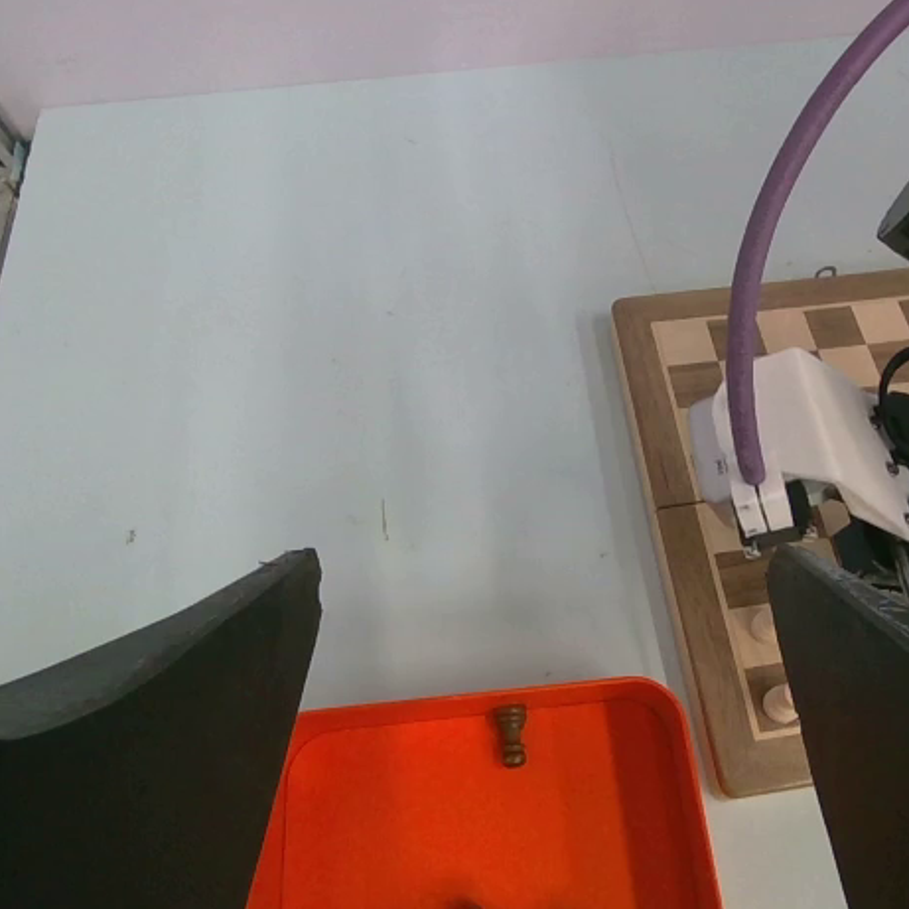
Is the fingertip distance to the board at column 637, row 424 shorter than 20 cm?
no
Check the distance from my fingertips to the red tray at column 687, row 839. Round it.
The red tray at column 687, row 839 lies roughly 25 cm from the fingertips.
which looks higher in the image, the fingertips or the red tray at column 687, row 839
In the image, the fingertips appear higher than the red tray at column 687, row 839.
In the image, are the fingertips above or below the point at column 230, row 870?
In the image, the fingertips are above the point at column 230, row 870.
